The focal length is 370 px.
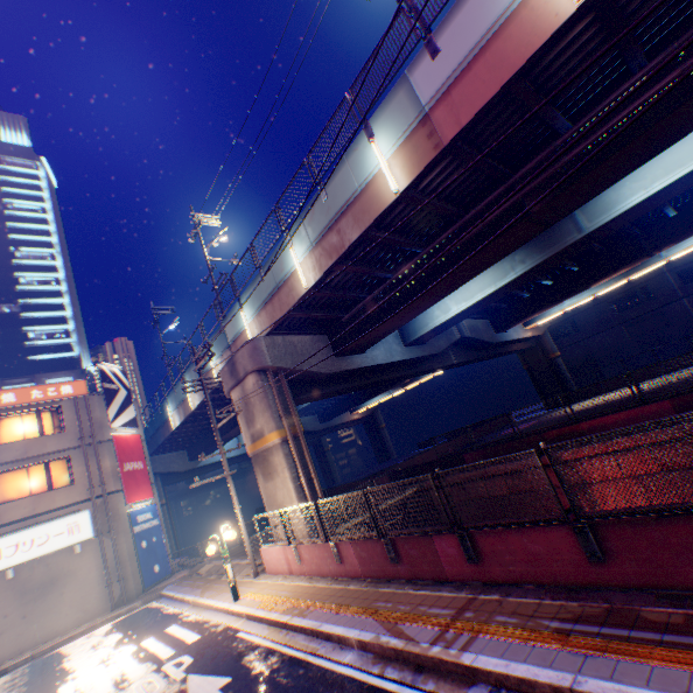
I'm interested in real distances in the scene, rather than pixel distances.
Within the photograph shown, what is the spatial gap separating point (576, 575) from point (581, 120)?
10.6 meters

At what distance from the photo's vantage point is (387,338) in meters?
21.7

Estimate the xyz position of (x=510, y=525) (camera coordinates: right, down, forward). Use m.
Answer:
(2.86, 3.14, 6.51)

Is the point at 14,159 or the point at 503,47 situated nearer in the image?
the point at 503,47

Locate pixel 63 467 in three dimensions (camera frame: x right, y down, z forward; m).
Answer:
(-15.86, 6.79, 20.42)

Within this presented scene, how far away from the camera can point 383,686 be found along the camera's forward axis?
5.63 m

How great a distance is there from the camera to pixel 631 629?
470cm

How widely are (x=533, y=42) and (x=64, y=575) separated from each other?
2722 centimetres

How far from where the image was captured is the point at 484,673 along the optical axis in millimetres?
4954

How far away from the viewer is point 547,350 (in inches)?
1440

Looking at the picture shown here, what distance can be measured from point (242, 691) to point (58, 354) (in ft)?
172

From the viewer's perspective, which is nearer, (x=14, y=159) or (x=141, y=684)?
(x=141, y=684)

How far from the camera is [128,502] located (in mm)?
21407

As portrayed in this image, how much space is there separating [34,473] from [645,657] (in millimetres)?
25627

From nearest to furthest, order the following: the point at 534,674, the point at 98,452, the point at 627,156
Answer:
1. the point at 534,674
2. the point at 627,156
3. the point at 98,452

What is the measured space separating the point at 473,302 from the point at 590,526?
1419 cm

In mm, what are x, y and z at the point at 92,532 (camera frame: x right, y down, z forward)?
(-13514, 9920, 19340)

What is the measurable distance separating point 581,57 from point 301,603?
1480 cm

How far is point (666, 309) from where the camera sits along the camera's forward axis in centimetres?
3835

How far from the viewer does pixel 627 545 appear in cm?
545

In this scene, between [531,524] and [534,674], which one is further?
[531,524]

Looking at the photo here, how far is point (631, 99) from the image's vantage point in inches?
372

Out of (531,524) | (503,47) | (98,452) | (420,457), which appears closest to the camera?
(531,524)
